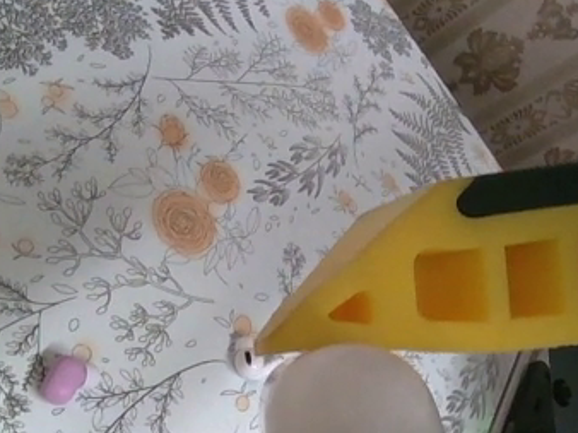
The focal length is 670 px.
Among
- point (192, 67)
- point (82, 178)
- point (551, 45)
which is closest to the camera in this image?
point (82, 178)

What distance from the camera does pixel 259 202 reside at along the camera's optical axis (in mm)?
411

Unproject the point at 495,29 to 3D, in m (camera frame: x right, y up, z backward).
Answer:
(0.196, 0.176, -0.641)

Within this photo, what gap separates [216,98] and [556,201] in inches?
13.66

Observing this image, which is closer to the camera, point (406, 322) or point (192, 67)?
point (406, 322)

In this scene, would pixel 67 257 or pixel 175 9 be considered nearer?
pixel 67 257

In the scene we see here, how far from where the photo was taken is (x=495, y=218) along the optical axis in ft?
0.31

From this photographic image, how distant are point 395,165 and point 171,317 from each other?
0.25m

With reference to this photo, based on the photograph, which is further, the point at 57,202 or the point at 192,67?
the point at 192,67

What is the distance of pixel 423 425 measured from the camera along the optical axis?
7.3 centimetres

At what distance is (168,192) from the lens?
1.214 feet

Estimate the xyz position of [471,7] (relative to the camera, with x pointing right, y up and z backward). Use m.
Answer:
(0.173, 0.197, -0.643)

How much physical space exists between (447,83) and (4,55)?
0.47 meters

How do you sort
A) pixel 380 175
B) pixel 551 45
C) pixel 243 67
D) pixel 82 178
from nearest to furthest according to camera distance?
pixel 82 178
pixel 243 67
pixel 380 175
pixel 551 45

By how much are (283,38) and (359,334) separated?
42.1 cm

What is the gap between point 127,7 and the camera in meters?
0.40

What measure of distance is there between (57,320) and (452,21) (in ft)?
1.65

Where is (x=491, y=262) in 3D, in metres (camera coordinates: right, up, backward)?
(0.029, -0.007, -0.094)

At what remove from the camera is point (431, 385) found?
44.8cm

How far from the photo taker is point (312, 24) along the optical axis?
523 mm

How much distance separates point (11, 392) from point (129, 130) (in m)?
0.15

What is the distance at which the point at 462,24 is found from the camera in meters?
0.66

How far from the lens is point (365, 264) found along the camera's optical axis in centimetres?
9.6
